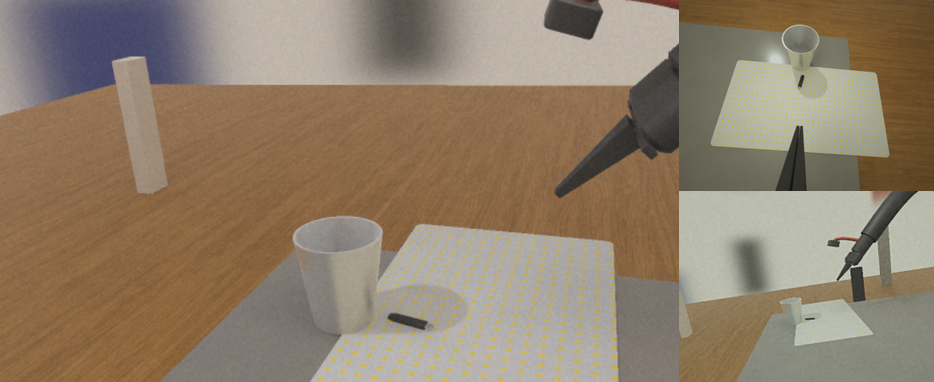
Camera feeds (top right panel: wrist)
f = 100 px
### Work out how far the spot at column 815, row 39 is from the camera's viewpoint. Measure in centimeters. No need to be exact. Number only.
26

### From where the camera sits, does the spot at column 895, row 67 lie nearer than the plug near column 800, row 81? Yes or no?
No.

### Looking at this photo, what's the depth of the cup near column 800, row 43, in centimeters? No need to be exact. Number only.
30

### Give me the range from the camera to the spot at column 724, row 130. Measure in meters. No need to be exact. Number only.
0.26

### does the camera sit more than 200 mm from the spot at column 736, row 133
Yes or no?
Yes.

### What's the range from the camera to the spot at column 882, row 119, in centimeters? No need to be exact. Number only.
29

